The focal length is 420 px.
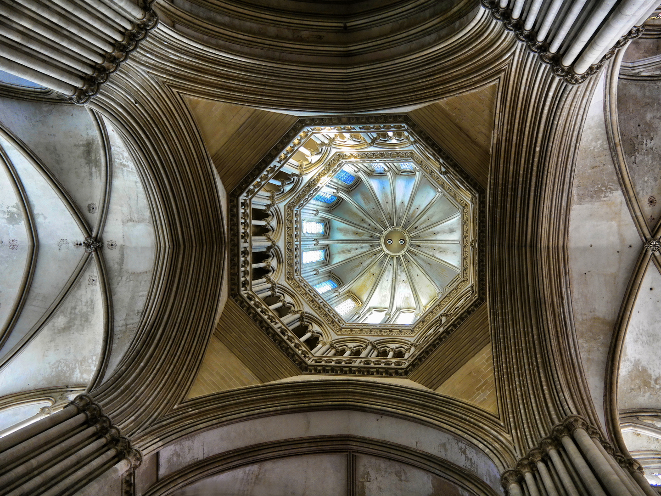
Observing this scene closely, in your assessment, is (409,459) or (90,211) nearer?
(409,459)

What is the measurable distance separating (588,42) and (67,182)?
1212 centimetres

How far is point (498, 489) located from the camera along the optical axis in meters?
8.19

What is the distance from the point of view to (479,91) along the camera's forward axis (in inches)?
373

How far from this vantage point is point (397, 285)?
21726 mm

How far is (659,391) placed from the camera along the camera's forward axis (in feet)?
34.8

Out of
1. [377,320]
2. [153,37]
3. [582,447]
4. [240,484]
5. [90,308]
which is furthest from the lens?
[377,320]

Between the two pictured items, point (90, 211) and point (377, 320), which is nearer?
point (90, 211)

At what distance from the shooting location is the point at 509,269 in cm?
1056

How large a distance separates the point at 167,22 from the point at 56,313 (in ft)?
28.6

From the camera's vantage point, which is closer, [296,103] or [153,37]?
[153,37]

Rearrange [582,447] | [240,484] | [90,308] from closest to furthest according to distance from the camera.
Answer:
[582,447] < [240,484] < [90,308]

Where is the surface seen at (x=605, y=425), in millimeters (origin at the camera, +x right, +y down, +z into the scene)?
(5597, 3598, 8579)

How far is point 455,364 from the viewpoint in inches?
419

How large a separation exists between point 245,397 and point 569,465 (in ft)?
23.0

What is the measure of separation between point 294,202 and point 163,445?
8.05m

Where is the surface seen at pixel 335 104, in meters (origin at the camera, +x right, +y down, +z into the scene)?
(0.13, -3.49, 10.30)

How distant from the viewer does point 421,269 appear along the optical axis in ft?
70.3

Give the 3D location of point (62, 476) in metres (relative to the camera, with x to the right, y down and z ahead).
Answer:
(-4.24, 3.60, 6.68)

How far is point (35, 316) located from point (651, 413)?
54.8ft

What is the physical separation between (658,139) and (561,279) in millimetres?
3825

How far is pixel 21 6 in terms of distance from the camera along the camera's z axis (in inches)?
233

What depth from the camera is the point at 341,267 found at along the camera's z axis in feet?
68.4
